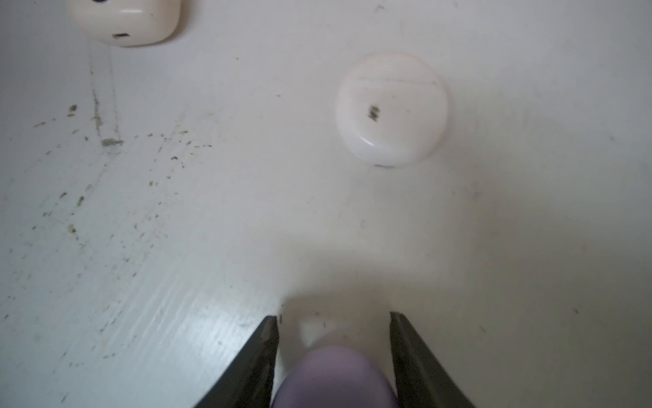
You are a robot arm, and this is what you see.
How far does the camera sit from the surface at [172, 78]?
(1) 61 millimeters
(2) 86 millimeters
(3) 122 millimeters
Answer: (3) 122 millimeters
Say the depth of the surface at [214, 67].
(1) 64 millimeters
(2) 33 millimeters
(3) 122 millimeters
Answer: (3) 122 millimeters
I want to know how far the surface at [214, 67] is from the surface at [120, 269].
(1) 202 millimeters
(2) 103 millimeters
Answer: (2) 103 millimeters
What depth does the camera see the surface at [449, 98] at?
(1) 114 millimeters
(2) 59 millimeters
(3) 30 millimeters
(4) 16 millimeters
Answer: (1) 114 millimeters
